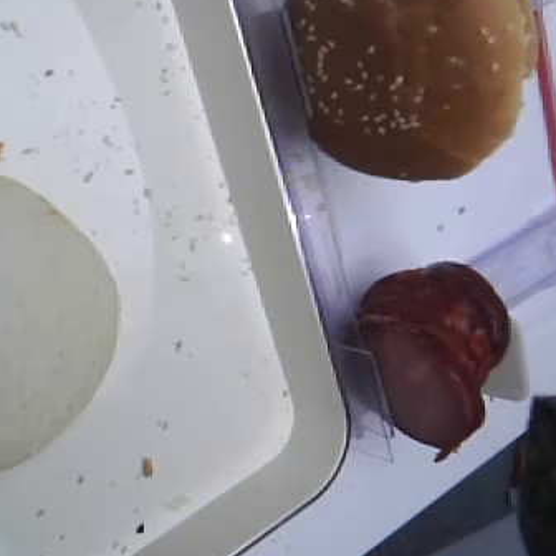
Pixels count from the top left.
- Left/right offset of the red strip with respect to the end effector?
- right by 16.2 cm
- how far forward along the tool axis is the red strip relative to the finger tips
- 30.1 cm
